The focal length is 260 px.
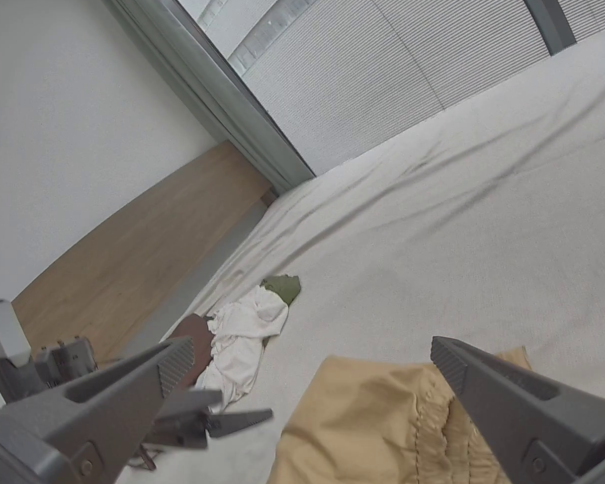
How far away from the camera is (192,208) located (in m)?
1.154

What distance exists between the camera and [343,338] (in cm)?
37.7

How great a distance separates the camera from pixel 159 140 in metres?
1.179

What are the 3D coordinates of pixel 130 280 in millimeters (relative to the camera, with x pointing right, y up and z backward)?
(-664, -160, -900)

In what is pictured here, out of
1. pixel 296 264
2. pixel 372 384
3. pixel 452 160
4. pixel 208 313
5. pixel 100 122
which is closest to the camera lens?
pixel 372 384

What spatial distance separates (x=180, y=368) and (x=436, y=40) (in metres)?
1.240

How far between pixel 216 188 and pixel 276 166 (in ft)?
1.155

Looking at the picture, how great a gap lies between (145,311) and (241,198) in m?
0.734

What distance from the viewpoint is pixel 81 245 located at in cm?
80.8

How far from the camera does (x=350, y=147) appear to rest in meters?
1.233

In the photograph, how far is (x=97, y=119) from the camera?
37.71 inches

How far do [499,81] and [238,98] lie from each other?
1226 mm

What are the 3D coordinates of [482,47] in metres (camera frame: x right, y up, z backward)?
(0.719, 0.752, -0.708)

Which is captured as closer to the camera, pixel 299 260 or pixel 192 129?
pixel 299 260

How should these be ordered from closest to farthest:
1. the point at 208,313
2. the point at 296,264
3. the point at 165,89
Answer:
1. the point at 296,264
2. the point at 208,313
3. the point at 165,89

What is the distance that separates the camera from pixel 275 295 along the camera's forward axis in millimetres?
548

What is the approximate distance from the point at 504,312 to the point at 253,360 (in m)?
0.400

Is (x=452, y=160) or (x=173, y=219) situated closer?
(x=452, y=160)

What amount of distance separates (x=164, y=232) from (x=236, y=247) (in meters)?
0.361

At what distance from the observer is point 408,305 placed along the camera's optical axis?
33.7 cm

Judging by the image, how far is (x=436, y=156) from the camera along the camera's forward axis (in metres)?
0.594

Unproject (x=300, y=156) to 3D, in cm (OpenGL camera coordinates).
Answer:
(-1.3, 47.3, -138.8)
